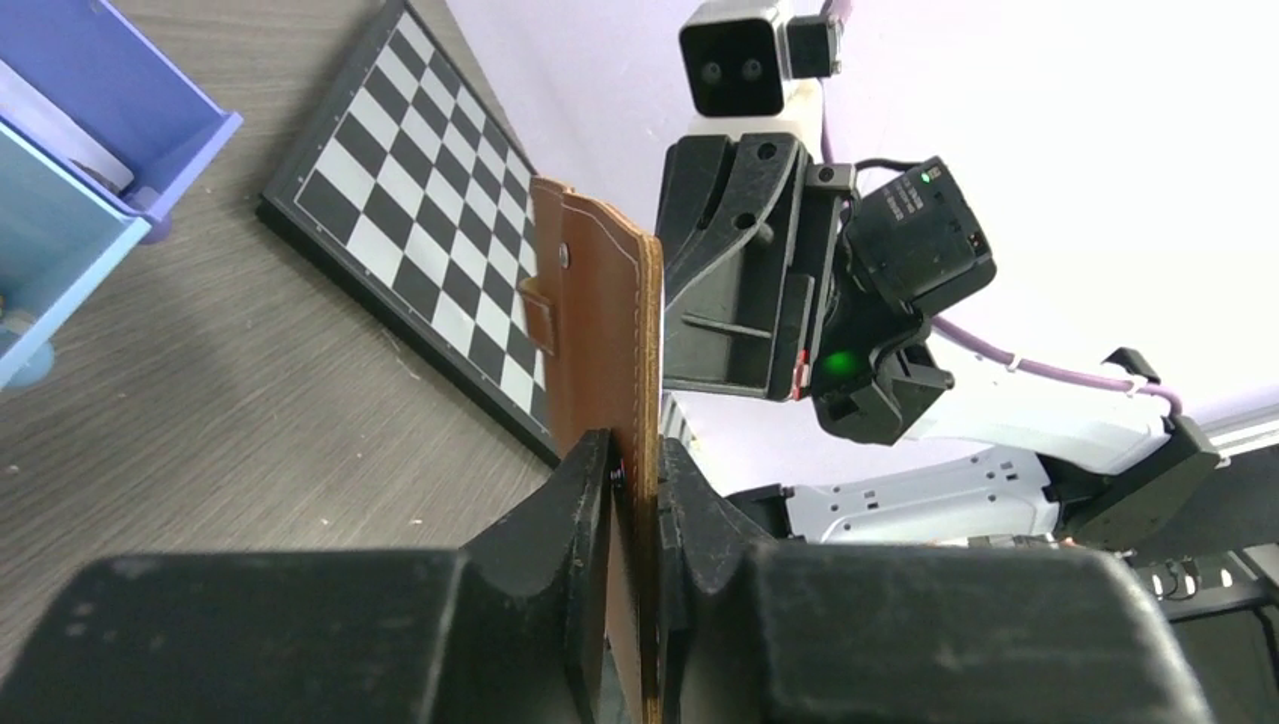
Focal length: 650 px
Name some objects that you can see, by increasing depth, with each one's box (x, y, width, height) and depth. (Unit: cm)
- blue plastic bin: [0, 0, 241, 388], 20.3 cm
- black and white checkerboard: [261, 0, 290, 457], 45.0 cm

